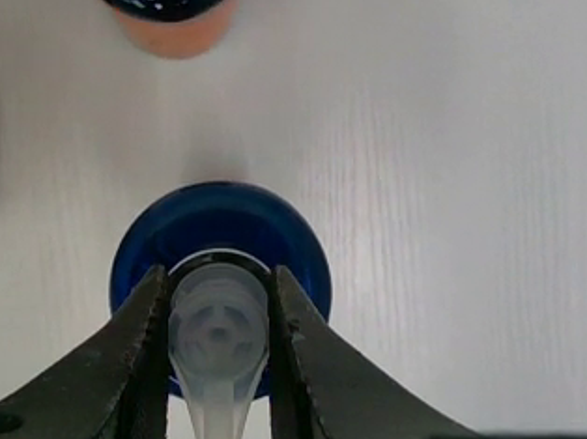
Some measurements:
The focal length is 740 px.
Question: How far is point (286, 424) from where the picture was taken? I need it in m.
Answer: Depth: 0.119 m.

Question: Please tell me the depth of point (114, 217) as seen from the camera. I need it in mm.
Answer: Estimated at 351 mm.

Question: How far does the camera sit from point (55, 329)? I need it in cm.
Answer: About 35.5 cm.

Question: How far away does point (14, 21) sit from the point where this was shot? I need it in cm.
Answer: Close to 33.2 cm.

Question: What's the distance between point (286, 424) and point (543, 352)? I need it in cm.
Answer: That's roughly 30.2 cm.

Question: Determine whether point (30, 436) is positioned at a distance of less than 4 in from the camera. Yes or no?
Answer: yes

